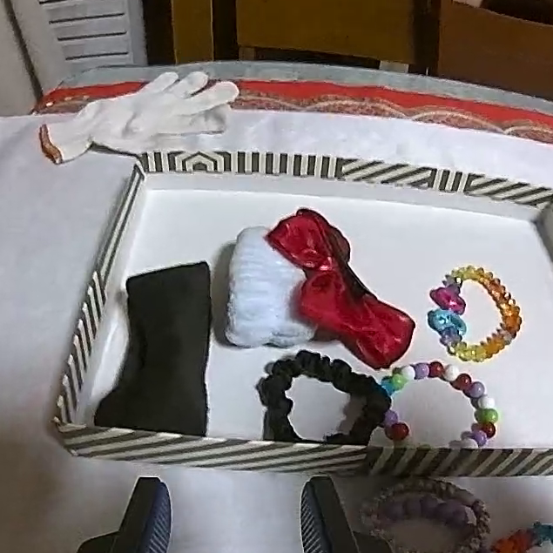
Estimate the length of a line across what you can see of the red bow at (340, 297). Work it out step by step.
Actual size ≈ 10.5 cm
Endpoints: (279, 223), (393, 362)
Size in the image = √((393 − 279)² + (362 − 223)²) = 180 px
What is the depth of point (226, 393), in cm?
28.9
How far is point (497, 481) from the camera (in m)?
0.256
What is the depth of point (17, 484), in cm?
25.8
